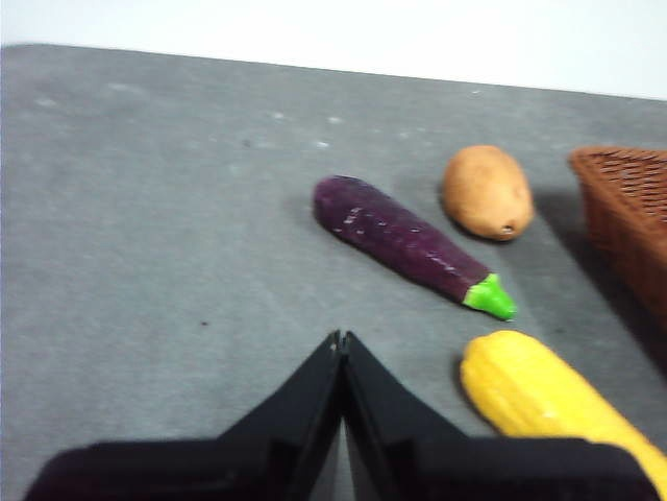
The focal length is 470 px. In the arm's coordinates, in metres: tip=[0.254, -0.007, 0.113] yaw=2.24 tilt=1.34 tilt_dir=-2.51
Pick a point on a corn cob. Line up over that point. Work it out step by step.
Corn cob: pixel (547, 397)
Where the gripper would land: below the picture
Error right in the picture ~ 0.101 m
Error up in the picture ~ 0.044 m
Picture right, in the arm's axes = (cos(yaw), sin(yaw)) = (cos(2.24), sin(2.24)) = (-0.620, 0.784)
Picture up, in the arm's axes = (-sin(yaw), cos(yaw)) = (-0.784, -0.620)
Move = error right * picture right + error up * picture up = 0.101 * (-0.620, 0.784) + 0.044 * (-0.784, -0.620) = (-0.097, 0.052) m
New position = tip + move = (0.254, -0.007) + (-0.097, 0.052) = (0.157, 0.045) m
Length of the move = sqrt((-0.097)**2 + 0.052**2) = 0.110 m
Lined up before the move (within 0.02 m)? 0.110 >= 0.02, so no
